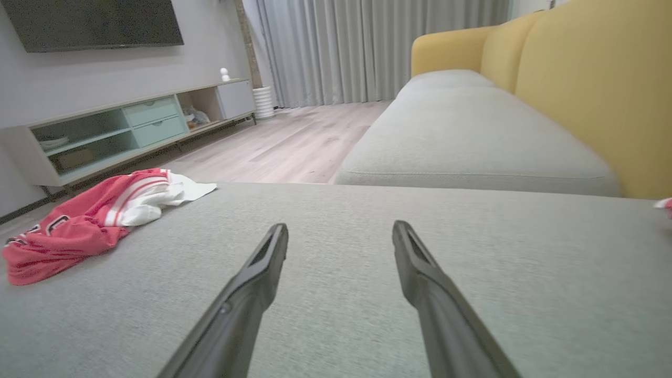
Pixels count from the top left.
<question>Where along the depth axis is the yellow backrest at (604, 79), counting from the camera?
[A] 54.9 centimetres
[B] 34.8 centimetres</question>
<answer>[A] 54.9 centimetres</answer>
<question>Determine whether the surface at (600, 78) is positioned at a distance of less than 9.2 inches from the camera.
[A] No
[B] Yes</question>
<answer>[A] No</answer>
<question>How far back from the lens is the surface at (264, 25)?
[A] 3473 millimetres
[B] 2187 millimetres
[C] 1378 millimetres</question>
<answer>[A] 3473 millimetres</answer>
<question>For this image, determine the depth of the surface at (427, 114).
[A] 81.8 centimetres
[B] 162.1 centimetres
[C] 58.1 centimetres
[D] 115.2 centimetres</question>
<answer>[A] 81.8 centimetres</answer>
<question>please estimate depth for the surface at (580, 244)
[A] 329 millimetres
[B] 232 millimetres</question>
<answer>[B] 232 millimetres</answer>
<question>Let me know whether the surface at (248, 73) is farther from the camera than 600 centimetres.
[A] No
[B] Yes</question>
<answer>[A] No</answer>
